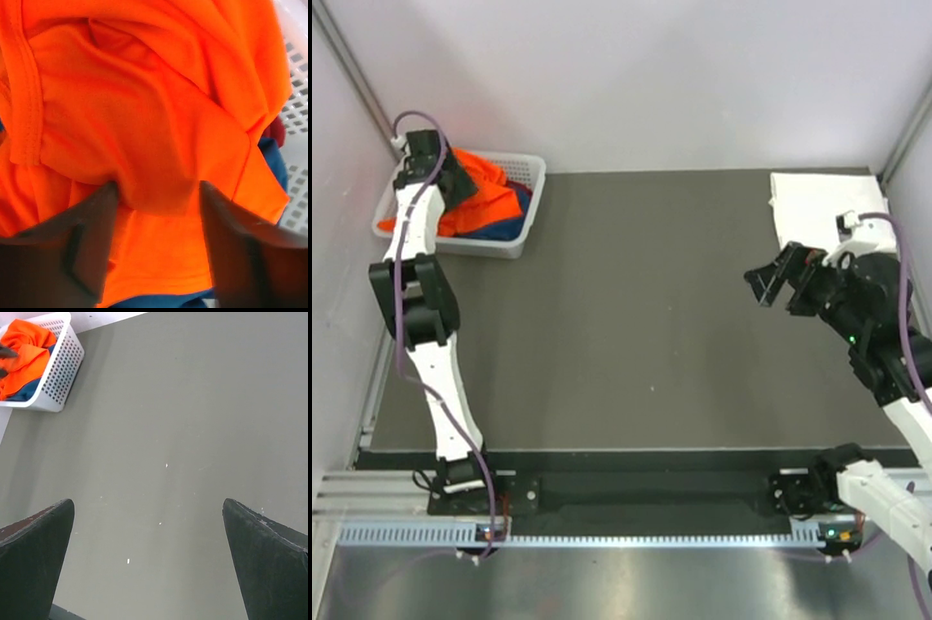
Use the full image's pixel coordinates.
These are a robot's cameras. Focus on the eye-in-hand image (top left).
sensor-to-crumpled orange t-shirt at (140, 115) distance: 5.2 in.
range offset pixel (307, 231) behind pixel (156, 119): 3.1 in.
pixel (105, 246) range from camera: 4.6 in.
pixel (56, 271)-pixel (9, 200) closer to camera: Pixel (56, 271).
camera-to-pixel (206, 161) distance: 5.5 in.
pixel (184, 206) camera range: 5.5 in.
